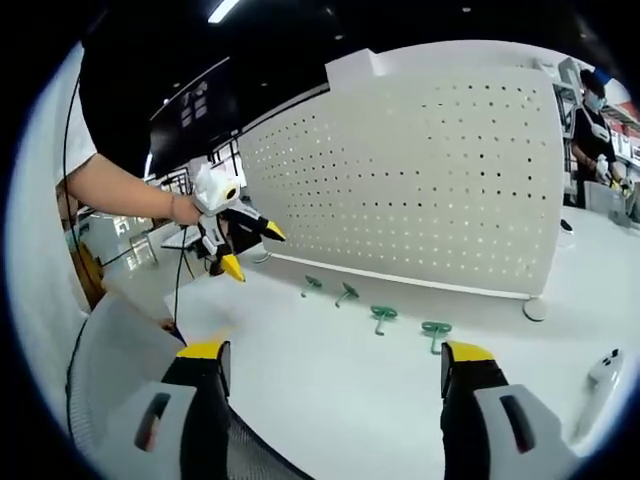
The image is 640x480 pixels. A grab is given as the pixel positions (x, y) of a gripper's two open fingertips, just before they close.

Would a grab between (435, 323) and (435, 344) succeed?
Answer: Yes

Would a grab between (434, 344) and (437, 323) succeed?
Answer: Yes

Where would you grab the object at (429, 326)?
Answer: [[412, 327], [459, 332]]

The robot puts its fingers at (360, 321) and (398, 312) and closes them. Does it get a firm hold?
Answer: No

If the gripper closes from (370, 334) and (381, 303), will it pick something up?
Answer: Yes

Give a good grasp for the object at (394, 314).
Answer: [[364, 316], [403, 314]]

